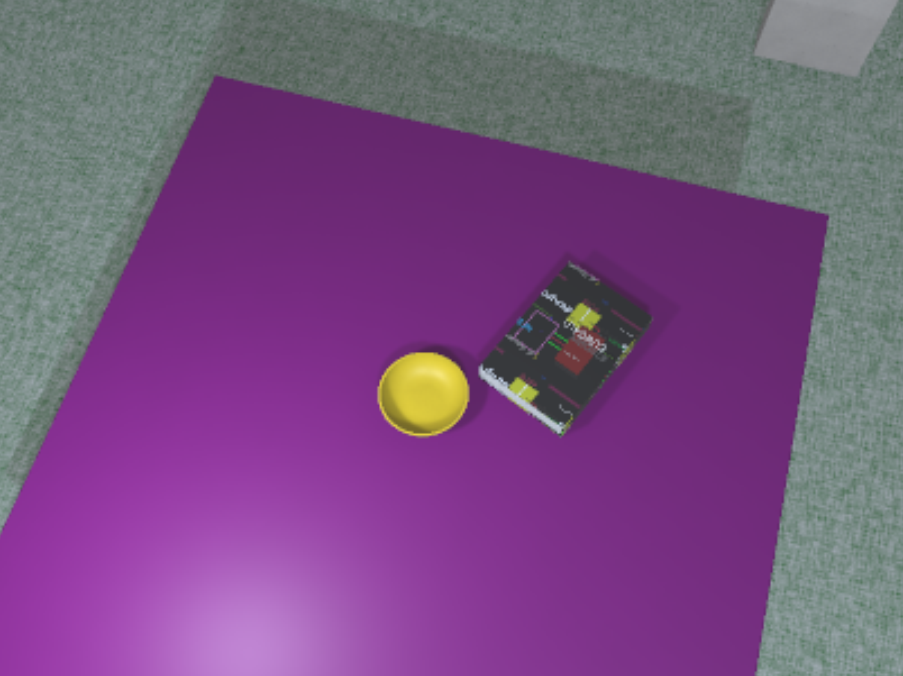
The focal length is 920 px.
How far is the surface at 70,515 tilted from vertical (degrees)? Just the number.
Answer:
90
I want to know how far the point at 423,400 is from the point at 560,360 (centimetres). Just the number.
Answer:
18
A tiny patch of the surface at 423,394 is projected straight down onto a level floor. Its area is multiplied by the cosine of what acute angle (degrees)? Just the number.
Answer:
0
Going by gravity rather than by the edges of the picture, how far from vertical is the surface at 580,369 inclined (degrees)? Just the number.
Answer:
90
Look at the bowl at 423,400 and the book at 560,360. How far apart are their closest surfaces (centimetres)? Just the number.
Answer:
2
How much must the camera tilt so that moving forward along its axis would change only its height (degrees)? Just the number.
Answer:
26
